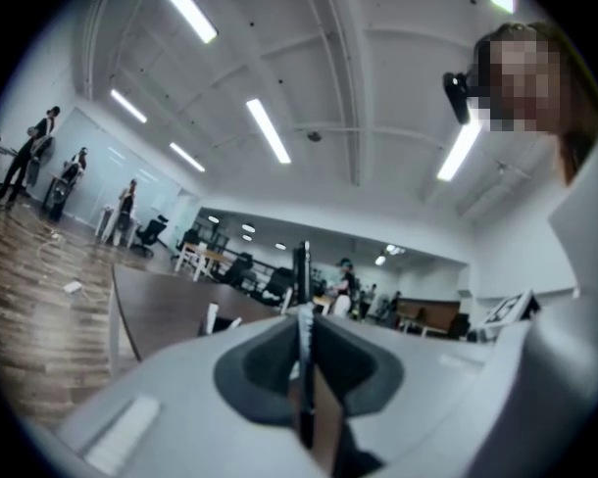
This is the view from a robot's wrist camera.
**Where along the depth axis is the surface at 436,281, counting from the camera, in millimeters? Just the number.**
3106

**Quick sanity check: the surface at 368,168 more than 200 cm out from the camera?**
yes

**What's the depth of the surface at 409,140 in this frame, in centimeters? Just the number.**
182.1

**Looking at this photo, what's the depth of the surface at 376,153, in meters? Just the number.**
2.350

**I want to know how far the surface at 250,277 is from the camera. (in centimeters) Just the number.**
245.3

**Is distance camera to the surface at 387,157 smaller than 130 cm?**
no

